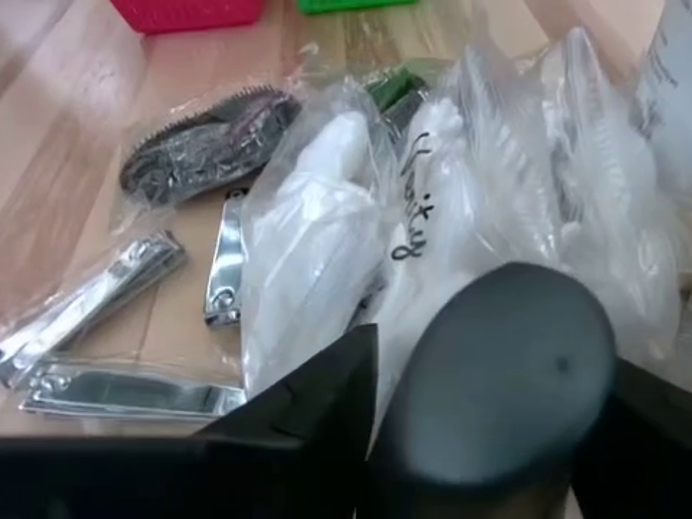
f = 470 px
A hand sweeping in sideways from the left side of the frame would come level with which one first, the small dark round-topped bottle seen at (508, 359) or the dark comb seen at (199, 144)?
The dark comb
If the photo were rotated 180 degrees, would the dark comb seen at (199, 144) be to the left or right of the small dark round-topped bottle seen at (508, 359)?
Right
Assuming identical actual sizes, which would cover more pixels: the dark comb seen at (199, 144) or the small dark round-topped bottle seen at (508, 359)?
The small dark round-topped bottle
